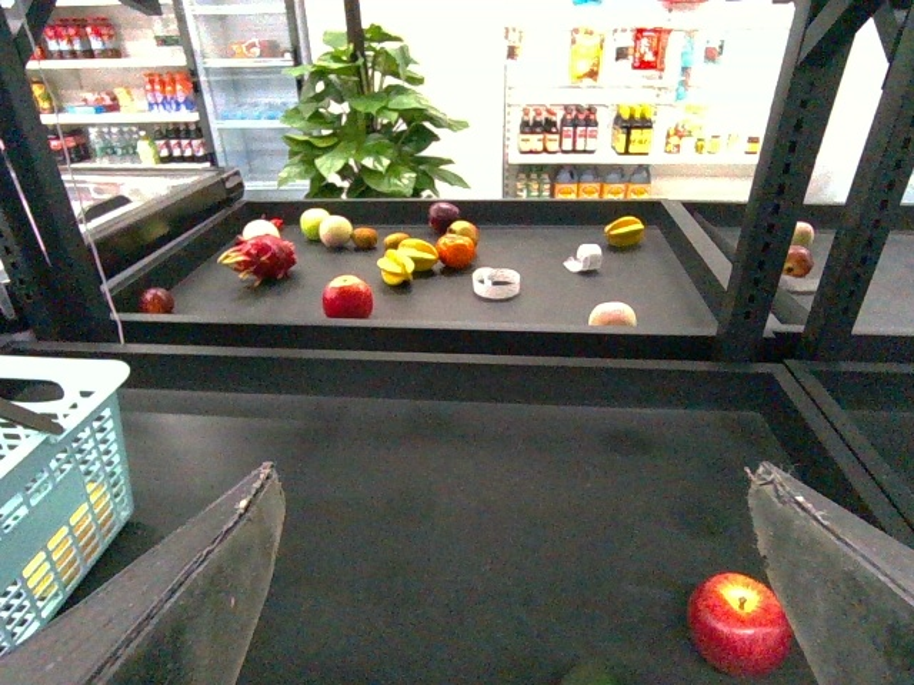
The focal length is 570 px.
- If a hook dragged the basket at pixel (64,484) horizontally until it lined up with the picture's centre, would it move right or left?
1. right 2. left
- 1
- Would someone who claims the basket at pixel (64,484) lies right of the image centre be mistaken?
1. no 2. yes
- 2
